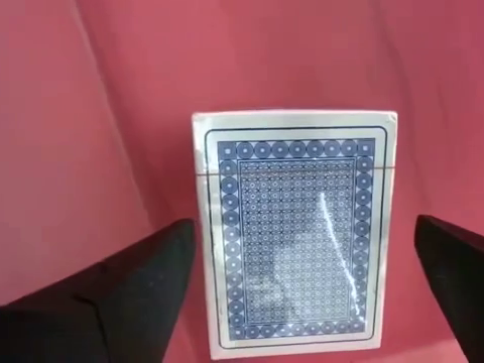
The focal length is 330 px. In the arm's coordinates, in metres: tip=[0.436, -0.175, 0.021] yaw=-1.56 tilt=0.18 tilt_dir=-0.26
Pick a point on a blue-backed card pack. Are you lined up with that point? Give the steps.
Blue-backed card pack: at (293, 231)
Going straight down, the gripper lands at: (312, 232)
Offset right in the picture ≈ -0.007 m
Offset up in the picture ≈ 0.000 m
Picture right, in the arm's axes = (cos(yaw), sin(yaw)) = (cos(-1.56), sin(-1.56)) = (0.011, -1.000)
Picture up, in the arm's axes = (-sin(yaw), cos(yaw)) = (1.000, 0.011)
Move = offset right × picture right + offset up × picture up = -0.007 × (0.011, -1.000) + 0.000 × (1.000, 0.011) = (0.000, 0.007) m
New position = tip + move = (0.436, -0.175) + (0.000, 0.007) = (0.436, -0.168) m
Distance to move = √(0.000² + 0.007²) = 0.007 m
Lined up (within 0.02 m)? 0.007 < 0.02, so yes
